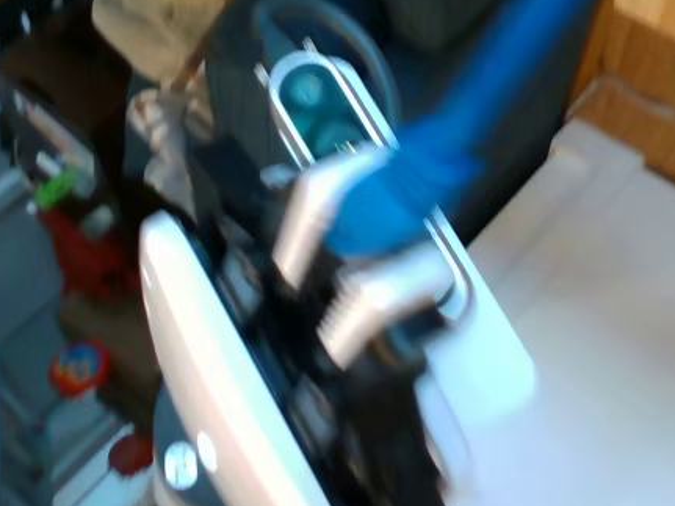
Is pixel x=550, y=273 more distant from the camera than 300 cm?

no

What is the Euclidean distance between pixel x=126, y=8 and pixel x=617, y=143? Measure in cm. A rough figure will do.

My estimate is 98 cm.

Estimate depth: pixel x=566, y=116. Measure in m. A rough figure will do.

1.87 m, roughly.

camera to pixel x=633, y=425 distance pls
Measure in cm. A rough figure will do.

About 152 cm.

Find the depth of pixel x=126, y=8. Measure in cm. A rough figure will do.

Roughly 187 cm.

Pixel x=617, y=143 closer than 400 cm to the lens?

yes

